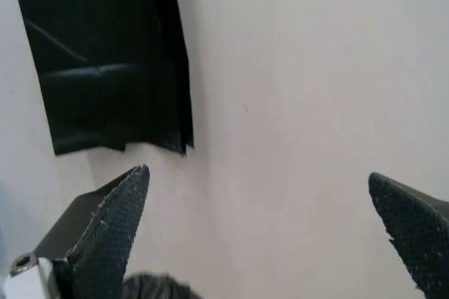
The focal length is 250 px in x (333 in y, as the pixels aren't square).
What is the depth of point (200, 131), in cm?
51.1
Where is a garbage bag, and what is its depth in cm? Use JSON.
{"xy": [107, 39], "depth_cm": 43.9}
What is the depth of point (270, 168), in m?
0.512
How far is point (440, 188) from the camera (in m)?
0.476
